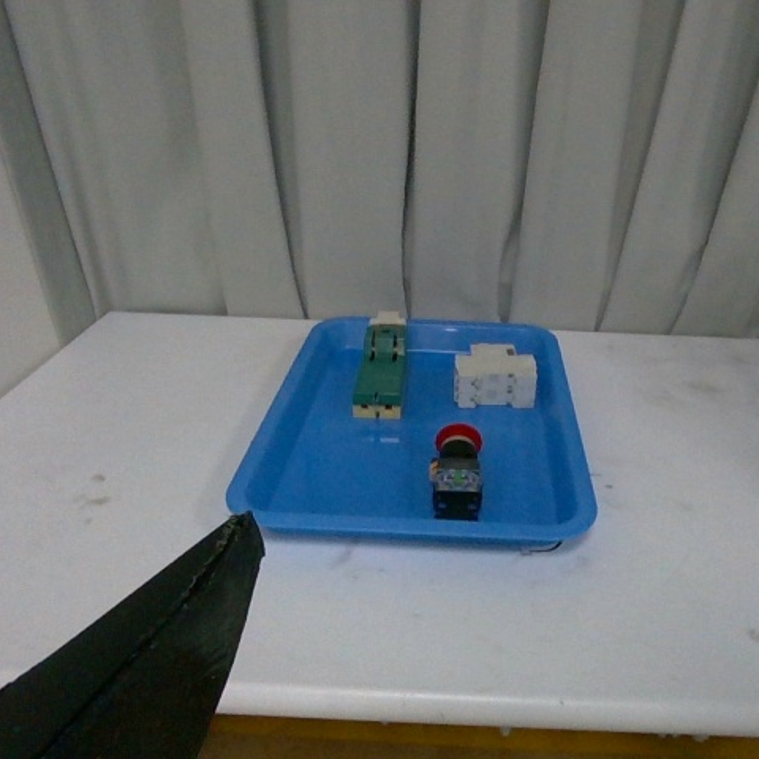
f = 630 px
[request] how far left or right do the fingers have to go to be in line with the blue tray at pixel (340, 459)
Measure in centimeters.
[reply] Left by 9.8 cm.
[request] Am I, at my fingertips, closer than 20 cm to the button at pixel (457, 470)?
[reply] No.
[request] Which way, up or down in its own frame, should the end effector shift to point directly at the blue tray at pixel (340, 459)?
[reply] Down.
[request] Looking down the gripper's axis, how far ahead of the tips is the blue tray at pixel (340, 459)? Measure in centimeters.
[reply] 34.9 cm.
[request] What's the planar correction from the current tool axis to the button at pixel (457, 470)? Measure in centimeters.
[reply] Left by 0.2 cm; down by 21.5 cm.
